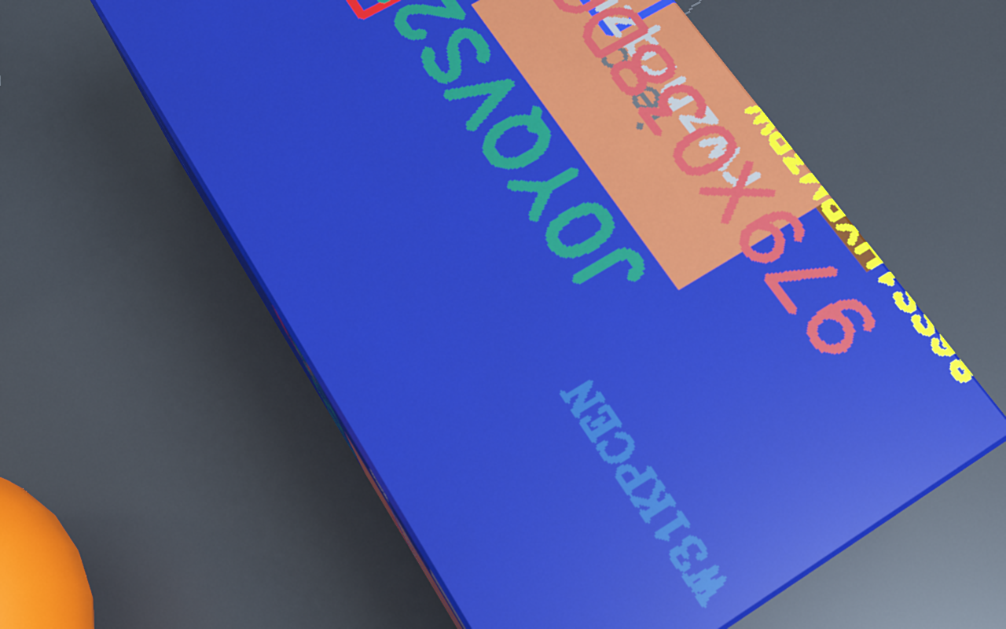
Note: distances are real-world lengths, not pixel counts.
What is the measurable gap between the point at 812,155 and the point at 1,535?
19.1cm

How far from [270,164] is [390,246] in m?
0.027

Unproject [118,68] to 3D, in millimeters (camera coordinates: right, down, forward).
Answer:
(-93, -59, 286)

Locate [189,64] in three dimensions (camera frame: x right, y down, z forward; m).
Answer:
(-0.057, -0.045, 0.215)

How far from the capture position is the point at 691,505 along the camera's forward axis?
18.8cm

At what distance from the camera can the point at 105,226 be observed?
272mm

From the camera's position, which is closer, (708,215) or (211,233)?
(708,215)

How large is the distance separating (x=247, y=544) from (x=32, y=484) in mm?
48

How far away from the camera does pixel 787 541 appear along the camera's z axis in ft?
0.609

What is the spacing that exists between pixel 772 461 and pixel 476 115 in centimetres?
7.9

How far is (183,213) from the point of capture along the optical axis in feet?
0.896

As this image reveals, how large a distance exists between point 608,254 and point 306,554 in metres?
0.095

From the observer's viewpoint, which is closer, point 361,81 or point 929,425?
point 929,425

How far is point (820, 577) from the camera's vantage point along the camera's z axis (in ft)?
0.803

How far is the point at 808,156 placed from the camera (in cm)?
27.8

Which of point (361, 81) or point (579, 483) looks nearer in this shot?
point (579, 483)

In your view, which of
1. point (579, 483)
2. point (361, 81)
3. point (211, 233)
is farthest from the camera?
point (211, 233)

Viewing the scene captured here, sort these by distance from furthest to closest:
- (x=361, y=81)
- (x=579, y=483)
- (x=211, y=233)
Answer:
(x=211, y=233) → (x=361, y=81) → (x=579, y=483)

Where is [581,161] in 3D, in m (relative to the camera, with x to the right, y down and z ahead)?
(0.014, -0.027, 0.208)

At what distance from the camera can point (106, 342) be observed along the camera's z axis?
0.262m

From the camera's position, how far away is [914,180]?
276 millimetres

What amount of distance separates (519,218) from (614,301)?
0.022 metres

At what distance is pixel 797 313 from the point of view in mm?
199
